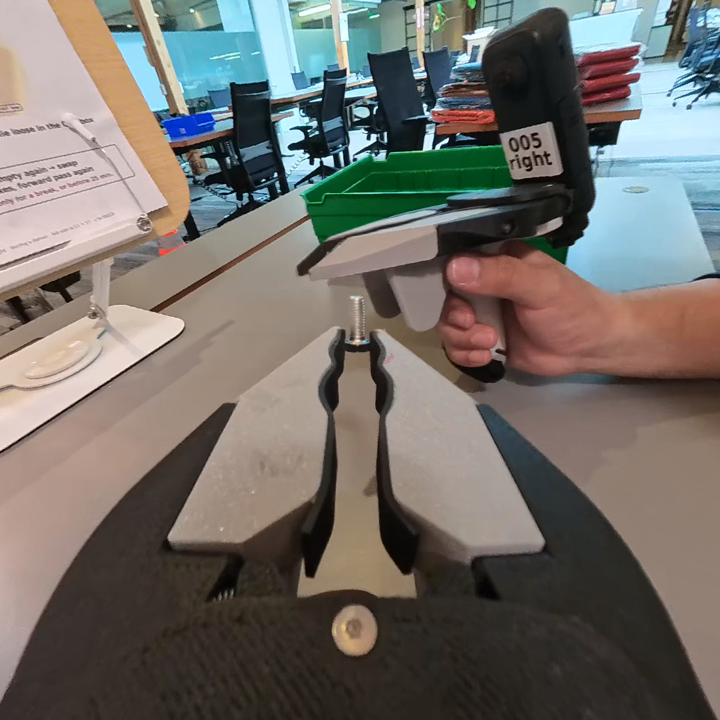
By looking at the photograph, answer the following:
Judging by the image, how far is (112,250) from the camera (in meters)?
0.33

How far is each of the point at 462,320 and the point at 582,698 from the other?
20.5cm

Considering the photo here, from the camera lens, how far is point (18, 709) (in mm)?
45

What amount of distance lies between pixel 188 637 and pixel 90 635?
0.052ft

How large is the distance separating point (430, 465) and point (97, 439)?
328 mm

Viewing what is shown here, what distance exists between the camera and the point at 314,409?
3.66 inches

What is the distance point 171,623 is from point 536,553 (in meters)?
0.06

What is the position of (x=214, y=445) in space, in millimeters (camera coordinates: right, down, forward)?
(-32, 19, 82)

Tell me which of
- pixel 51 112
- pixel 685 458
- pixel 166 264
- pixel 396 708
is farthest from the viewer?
pixel 166 264

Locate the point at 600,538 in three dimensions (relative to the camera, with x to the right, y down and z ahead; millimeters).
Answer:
(41, 31, 65)

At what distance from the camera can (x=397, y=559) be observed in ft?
0.25

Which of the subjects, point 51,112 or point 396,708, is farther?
point 51,112

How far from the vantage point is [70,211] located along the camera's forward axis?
308 mm

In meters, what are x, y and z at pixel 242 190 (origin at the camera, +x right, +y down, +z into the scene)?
(-0.909, -1.309, 2.946)

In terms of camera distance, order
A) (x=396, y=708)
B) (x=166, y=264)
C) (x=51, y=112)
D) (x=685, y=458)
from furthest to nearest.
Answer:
(x=166, y=264) → (x=51, y=112) → (x=685, y=458) → (x=396, y=708)

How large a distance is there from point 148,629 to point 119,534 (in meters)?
0.02

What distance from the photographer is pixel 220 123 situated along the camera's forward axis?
9.842ft

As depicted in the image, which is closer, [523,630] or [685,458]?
[523,630]

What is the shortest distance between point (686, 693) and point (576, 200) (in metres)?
0.25

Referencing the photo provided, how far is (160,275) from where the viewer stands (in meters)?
0.59

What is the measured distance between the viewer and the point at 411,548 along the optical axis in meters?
0.07

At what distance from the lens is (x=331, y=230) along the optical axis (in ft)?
1.52

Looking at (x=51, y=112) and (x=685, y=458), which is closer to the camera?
(x=685, y=458)
